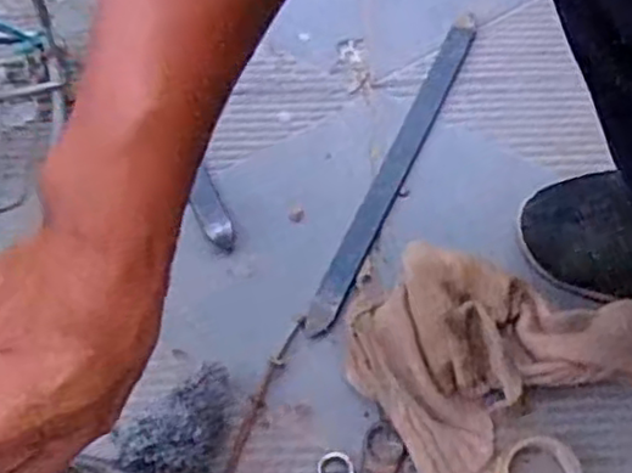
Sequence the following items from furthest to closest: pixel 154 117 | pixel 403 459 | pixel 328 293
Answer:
pixel 328 293 → pixel 403 459 → pixel 154 117

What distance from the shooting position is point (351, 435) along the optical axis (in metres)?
0.51

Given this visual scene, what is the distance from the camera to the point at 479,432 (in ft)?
1.64

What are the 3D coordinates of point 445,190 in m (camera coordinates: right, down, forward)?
(0.096, -0.034, 0.578)

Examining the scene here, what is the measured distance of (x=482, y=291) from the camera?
507 millimetres

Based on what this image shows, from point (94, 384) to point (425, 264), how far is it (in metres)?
0.26

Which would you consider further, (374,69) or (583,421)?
(374,69)

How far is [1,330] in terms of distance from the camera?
0.30 metres

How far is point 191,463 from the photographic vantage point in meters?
0.47

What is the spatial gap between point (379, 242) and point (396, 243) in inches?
0.48

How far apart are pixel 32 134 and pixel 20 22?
0.360 feet

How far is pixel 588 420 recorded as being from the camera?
0.50 meters

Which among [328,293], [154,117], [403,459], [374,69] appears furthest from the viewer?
[374,69]

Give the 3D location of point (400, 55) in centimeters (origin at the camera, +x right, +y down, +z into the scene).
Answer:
(6.8, -14.7, 63.3)

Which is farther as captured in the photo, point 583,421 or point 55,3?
point 55,3

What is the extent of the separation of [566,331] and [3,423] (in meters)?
0.34

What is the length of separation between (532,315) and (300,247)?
6.81 inches

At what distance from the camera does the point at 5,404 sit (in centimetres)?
29.2

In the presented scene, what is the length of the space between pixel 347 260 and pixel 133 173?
11.33 inches

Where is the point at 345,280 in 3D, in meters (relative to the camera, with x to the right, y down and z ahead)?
(0.021, 0.030, 0.548)

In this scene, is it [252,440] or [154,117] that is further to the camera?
[252,440]

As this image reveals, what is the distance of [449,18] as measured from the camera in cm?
63.6

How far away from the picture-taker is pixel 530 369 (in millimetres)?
488
